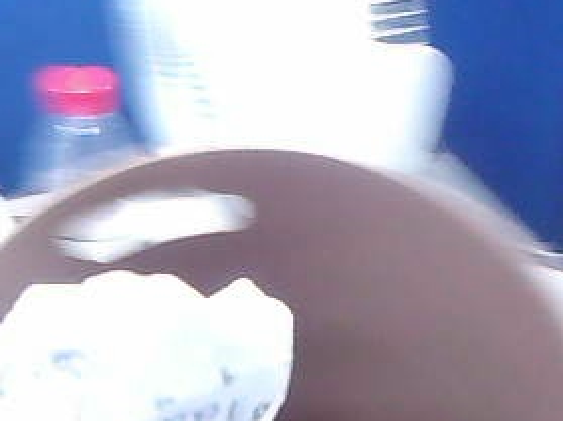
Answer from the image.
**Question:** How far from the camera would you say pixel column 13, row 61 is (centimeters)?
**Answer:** 70.6 centimeters

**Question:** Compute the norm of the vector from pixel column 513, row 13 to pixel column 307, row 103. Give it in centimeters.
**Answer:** 21.8 centimeters

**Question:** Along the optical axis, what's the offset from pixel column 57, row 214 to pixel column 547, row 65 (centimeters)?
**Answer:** 36.0 centimeters

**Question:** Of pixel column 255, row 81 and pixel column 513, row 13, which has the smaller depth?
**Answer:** pixel column 255, row 81

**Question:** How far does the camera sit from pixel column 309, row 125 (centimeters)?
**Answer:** 59.7 centimeters

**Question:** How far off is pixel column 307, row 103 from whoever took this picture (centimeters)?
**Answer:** 58.3 centimeters

